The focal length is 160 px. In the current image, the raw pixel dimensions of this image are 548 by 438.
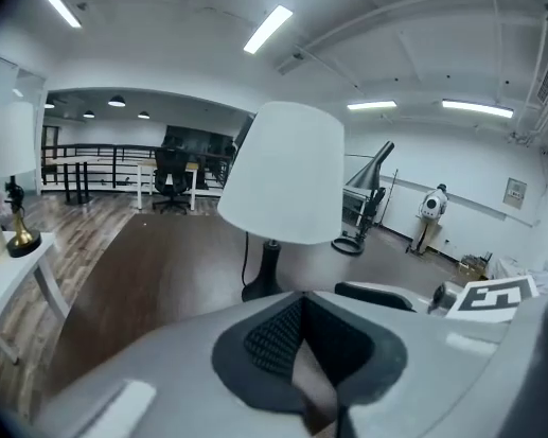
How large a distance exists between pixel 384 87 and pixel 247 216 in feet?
13.386

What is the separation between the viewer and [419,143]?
8.361 ft

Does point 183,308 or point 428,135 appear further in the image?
point 428,135

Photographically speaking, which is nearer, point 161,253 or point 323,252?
point 161,253

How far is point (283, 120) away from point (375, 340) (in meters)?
0.223

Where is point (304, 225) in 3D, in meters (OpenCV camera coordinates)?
(0.037, 0.008, 0.190)

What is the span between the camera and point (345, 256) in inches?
22.53

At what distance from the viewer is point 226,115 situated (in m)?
4.163

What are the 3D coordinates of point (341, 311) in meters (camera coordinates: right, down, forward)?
(0.035, 0.051, 0.075)

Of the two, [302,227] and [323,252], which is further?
[323,252]

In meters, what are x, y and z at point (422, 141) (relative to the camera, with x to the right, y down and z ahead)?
(3.317, -1.791, 2.473)

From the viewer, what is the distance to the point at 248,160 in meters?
0.201

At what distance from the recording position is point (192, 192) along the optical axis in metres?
2.653

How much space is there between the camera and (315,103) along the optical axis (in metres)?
3.716

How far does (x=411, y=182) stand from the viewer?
2.821m

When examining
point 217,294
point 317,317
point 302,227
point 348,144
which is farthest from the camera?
point 348,144

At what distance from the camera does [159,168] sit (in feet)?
6.436

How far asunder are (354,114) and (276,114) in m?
5.136

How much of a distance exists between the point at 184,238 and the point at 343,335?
1.790 feet

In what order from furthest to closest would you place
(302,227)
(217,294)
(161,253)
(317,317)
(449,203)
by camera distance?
1. (449,203)
2. (161,253)
3. (217,294)
4. (302,227)
5. (317,317)

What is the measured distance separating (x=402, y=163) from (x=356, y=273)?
13.215ft

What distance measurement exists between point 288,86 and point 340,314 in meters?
4.627

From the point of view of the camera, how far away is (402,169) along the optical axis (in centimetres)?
298.2
